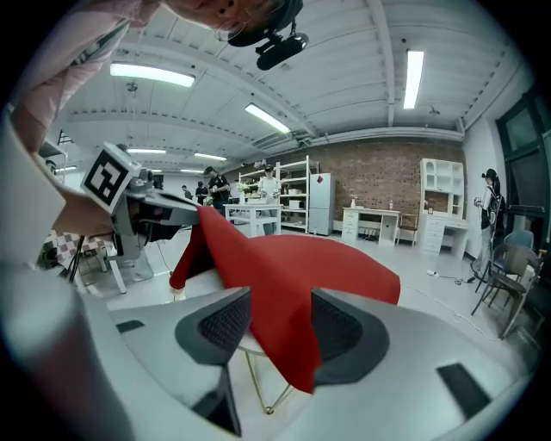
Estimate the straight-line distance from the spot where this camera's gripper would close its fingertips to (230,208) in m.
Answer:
2.040

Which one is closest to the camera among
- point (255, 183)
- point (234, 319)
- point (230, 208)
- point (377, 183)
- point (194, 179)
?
point (234, 319)

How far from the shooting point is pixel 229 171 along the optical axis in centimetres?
584.2

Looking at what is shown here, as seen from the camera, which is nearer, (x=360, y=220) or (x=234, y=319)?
(x=234, y=319)

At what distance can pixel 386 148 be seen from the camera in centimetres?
238.9

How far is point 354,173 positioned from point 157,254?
4.862 meters

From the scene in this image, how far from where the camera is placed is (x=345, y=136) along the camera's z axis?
8.875 ft

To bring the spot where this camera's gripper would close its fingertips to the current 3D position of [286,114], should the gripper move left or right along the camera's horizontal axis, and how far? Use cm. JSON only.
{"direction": "right", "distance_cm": 23.4}

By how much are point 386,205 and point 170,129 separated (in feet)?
19.595

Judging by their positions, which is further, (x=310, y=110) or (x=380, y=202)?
(x=380, y=202)

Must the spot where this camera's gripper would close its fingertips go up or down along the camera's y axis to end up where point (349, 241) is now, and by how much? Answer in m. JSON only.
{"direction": "down", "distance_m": 0.442}

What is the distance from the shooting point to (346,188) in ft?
10.586

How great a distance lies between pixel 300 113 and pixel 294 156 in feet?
5.412

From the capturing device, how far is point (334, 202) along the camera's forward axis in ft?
11.091

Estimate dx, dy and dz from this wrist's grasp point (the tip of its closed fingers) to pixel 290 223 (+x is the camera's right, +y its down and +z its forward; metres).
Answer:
(0.469, 0.044, 3.890)

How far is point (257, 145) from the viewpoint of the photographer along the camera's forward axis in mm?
3872

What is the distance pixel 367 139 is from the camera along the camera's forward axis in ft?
8.646

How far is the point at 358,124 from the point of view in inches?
99.39

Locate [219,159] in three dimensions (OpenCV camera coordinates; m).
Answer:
(-2.382, -2.594, 5.005)

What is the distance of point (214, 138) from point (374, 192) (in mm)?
4812

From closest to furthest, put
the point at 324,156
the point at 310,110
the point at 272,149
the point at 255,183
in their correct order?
the point at 310,110, the point at 324,156, the point at 272,149, the point at 255,183

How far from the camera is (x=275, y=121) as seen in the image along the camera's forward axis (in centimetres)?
234.6

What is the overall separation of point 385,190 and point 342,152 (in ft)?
4.986

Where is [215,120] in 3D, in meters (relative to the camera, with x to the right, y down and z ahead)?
(-1.491, -2.493, 2.581)

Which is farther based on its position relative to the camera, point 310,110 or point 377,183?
point 377,183

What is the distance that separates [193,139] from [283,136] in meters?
2.806

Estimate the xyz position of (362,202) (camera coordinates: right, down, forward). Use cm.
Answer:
(226.1, -46.0, 302.0)
